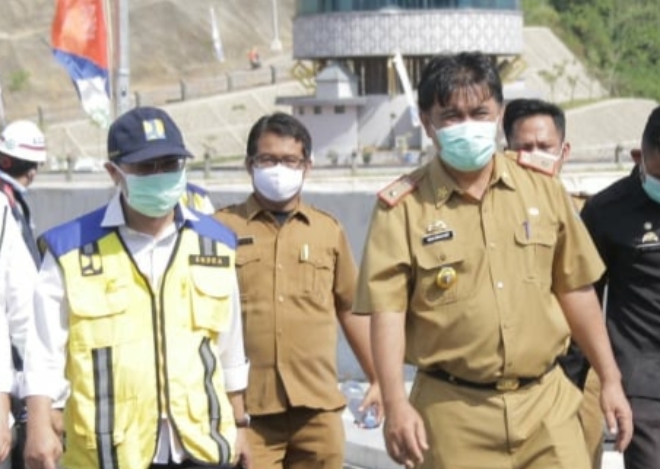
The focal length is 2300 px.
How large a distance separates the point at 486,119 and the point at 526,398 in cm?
89

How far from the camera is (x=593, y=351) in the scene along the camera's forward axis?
736cm

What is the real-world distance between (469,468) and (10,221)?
64.9 inches

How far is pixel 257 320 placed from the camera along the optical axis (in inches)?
340

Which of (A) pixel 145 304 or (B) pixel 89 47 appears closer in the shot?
(A) pixel 145 304

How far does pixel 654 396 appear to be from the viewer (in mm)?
7910

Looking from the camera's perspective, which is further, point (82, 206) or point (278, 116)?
point (82, 206)

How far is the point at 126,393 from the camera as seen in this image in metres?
6.81

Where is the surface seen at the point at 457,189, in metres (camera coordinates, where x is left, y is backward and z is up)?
(-0.40, -7.24, 0.14)

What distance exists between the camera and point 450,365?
718 centimetres

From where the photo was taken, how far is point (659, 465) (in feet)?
25.8

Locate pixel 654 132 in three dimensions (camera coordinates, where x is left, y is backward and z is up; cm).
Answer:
(-113, -794, 35)

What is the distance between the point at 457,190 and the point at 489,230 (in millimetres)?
163

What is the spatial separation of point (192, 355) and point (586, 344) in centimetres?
133

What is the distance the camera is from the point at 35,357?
6911mm

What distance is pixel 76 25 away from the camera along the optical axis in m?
22.8

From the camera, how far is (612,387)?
24.1 feet

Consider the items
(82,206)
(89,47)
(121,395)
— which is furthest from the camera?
(82,206)

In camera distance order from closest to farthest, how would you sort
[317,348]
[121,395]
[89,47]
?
[121,395], [317,348], [89,47]

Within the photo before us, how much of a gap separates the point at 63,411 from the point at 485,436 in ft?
4.28

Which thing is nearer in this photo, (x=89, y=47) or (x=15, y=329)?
(x=15, y=329)

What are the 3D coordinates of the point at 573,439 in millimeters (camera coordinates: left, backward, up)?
(-773, -7266, -650)

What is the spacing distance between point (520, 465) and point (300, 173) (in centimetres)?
190
